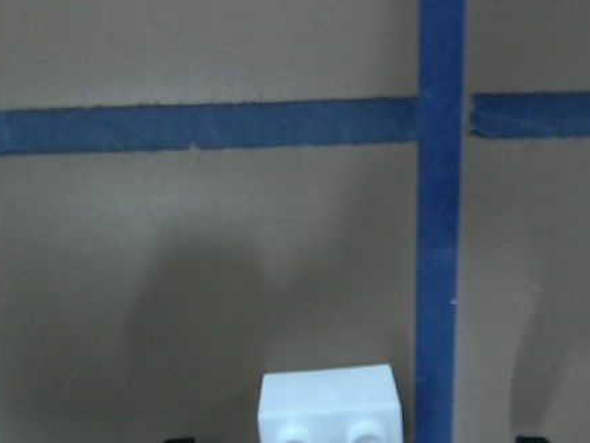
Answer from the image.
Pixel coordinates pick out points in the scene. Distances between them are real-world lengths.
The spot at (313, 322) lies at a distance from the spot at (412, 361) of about 2.7 centimeters.
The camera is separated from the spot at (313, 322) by 15.3 centimeters.
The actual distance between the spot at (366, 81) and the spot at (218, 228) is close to 4.8 centimeters.
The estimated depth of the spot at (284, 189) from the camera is 14.5 centimeters.
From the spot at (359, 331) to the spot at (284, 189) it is 4.0 centimeters.
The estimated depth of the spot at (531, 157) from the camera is 14.3 centimeters.
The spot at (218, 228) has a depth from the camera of 14.7 centimeters.
